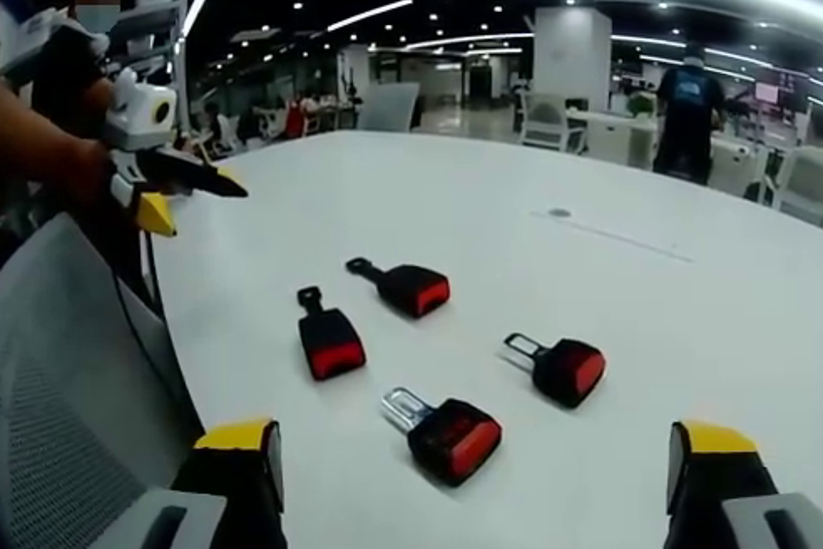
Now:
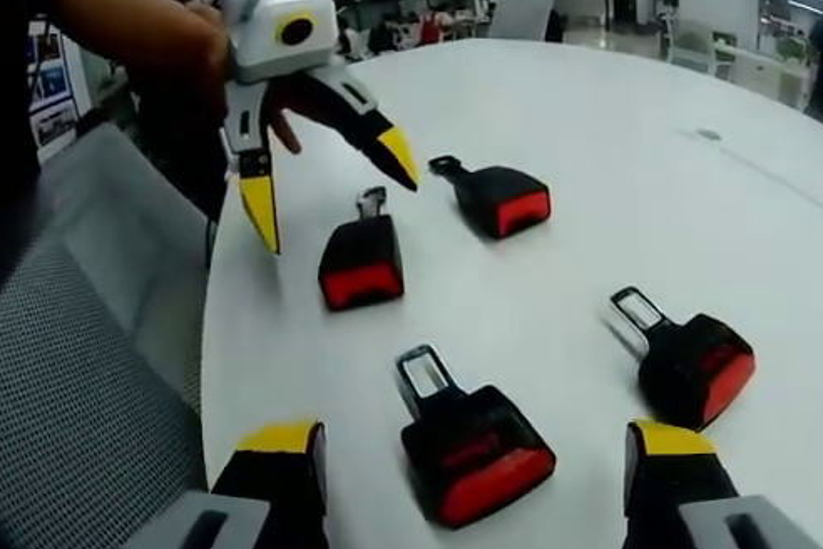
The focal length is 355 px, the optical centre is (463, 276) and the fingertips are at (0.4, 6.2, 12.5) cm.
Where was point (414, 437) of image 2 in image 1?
[414, 436]
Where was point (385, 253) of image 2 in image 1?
[349, 334]
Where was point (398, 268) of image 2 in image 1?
[361, 344]
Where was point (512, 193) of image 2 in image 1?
[423, 284]
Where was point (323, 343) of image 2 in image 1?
[321, 402]
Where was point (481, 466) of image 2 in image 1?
[460, 435]
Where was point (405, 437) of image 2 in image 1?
[410, 437]
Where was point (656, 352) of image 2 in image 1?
[539, 366]
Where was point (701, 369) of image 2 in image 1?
[568, 366]
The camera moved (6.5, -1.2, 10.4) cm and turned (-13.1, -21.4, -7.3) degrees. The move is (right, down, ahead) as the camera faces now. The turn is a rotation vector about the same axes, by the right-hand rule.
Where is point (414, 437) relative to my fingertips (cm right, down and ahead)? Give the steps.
Same point in image 1: (414, 436)
Lens distortion: small
Without the rotation = (414, 436) rotated by (13.1, 21.4, 7.3) degrees = (533, 348)
Disparity in x = 533 - 414 = 119 px
Pixels from centre = 533 - 463 = 70 px
Depth = (focal length * move right - pixels from centre * move ahead) / disparity = (355 * 6.5 - 70 * 10.4) / 119 = (2307.5 - 728) / 119 = 1579.5 / 119 = 13.3 cm
Right of the camera ≈ -2.0 cm
Down from the camera ≈ 6.6 cm
From the fingertips = (right, down, depth) - fingertips = (-2.0, 6.6, 13.3) - (0.4, 6.2, 12.5) = (-2.4, 0.4, 0.8) cm
Between the fingers? maybe
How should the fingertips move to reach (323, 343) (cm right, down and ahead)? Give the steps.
Same point in image 1: (321, 402)
Lens distortion: too large to triangulate
Depth ≈ 21.2 cm
Right of the camera ≈ -8.9 cm
Down from the camera ≈ 4.3 cm
From the fingertips = (right, down, depth) - fingertips = (-8.9, 4.3, 21.2) - (0.4, 6.2, 12.5) = (-9.3, -1.9, 8.7) cm
Between the fingers? no
